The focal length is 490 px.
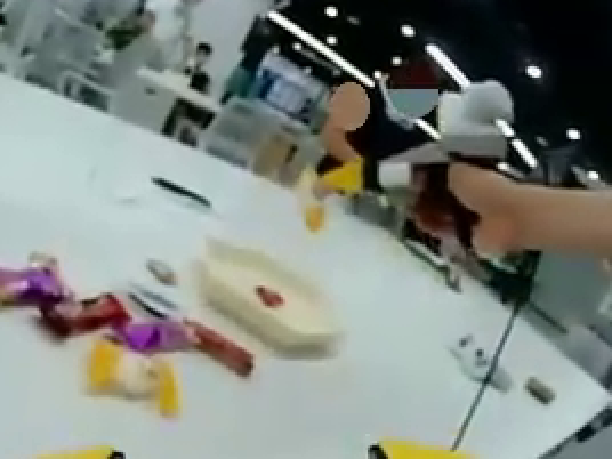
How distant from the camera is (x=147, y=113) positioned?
9.547ft

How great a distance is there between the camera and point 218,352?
43.6cm

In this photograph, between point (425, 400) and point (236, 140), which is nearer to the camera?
point (425, 400)

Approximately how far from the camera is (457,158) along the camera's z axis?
0.434m

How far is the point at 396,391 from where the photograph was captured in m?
0.596

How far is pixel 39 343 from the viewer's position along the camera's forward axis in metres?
0.310

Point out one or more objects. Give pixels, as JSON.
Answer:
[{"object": "packet", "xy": [313, 208]}, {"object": "container", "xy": [263, 293]}]

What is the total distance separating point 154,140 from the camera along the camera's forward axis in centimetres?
118.5

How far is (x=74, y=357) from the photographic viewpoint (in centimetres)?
32.1

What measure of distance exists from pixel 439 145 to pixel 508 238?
0.112m

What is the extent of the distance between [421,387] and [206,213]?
0.468m

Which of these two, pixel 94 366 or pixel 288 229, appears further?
pixel 288 229

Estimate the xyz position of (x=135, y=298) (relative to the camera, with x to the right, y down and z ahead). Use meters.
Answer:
(-0.163, 0.067, 0.445)

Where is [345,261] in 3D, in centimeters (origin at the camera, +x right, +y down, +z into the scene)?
(9.1, 7.2, 109.3)

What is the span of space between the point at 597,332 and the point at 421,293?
14.249ft

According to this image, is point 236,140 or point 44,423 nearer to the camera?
point 44,423

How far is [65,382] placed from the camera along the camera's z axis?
11.49 inches

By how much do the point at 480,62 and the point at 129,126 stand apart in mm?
4677
